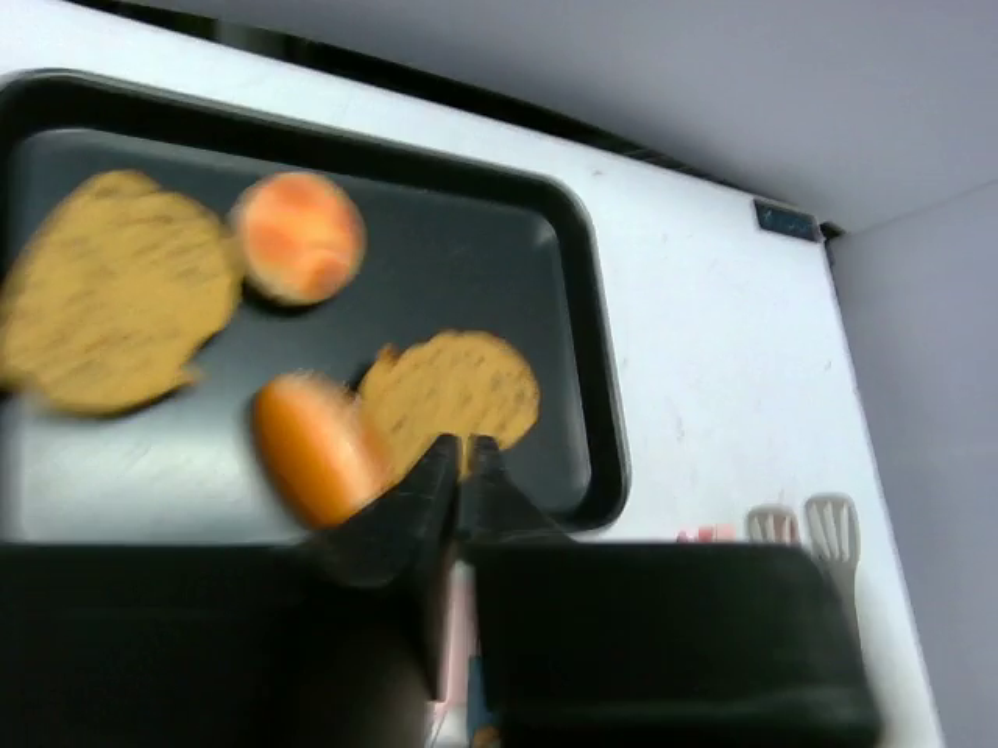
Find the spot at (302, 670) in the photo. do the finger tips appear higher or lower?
higher

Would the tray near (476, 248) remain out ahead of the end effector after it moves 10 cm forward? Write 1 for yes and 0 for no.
1

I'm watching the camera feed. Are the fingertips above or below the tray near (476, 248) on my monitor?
below

